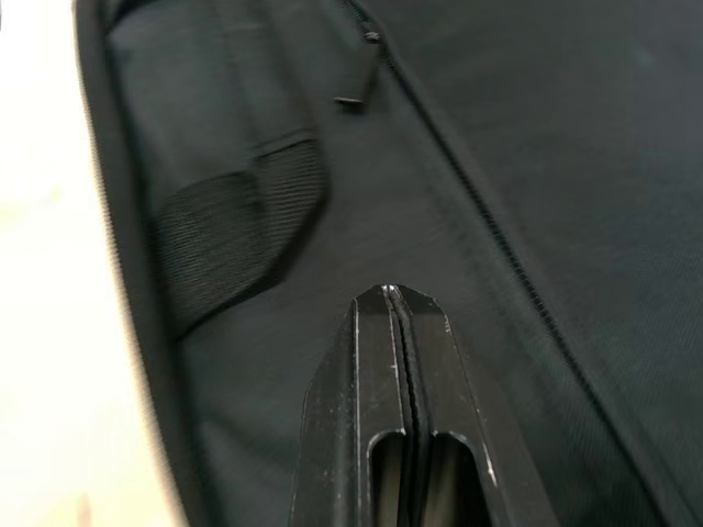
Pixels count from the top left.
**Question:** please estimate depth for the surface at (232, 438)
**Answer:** 0.096 m

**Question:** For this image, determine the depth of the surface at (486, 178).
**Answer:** 0.115 m

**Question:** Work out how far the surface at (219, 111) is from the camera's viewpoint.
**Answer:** 0.139 m

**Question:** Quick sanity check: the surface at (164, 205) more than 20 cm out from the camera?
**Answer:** no

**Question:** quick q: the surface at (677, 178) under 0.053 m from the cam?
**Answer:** no

